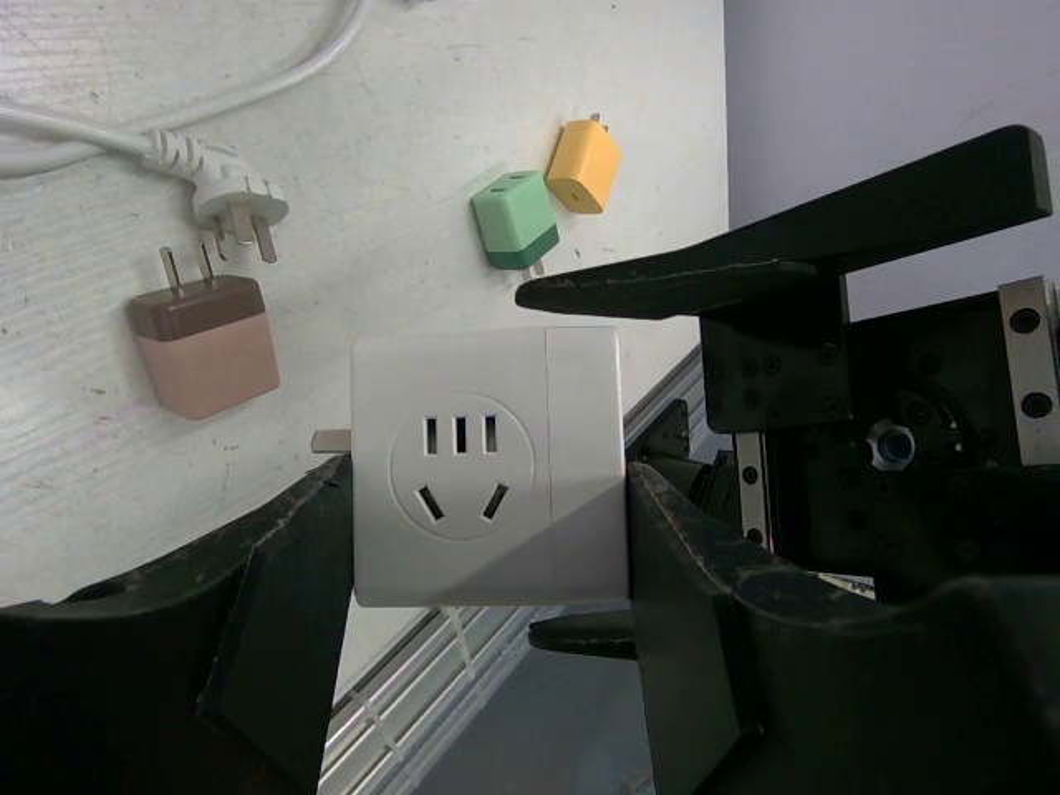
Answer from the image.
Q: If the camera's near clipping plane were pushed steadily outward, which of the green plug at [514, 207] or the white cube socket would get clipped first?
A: the white cube socket
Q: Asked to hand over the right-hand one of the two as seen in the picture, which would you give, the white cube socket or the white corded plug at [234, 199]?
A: the white cube socket
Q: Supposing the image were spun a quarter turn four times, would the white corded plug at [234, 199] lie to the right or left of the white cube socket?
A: left
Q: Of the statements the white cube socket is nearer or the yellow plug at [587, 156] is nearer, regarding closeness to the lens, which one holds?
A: the white cube socket is nearer
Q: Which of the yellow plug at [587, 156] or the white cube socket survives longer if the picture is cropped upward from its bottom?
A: the yellow plug
